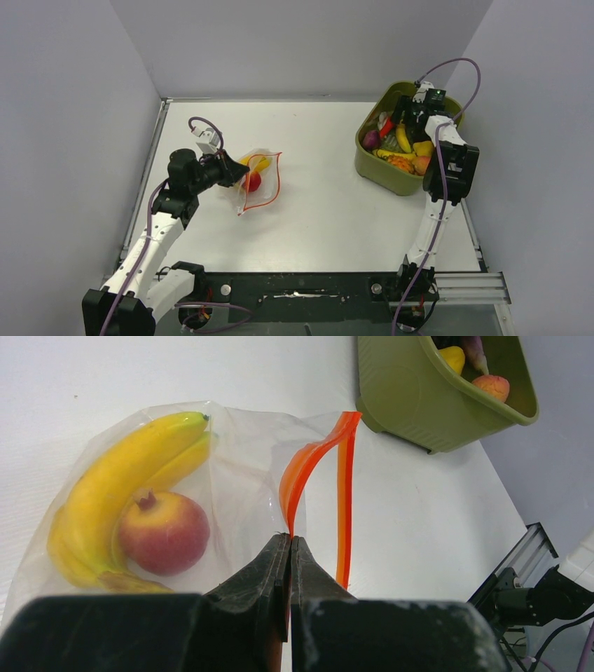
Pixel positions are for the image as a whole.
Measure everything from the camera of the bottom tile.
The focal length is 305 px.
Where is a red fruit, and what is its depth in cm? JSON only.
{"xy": [163, 533], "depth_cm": 24.2}
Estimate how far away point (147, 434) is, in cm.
24.5
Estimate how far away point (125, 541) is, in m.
0.23
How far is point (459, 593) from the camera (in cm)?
52.8
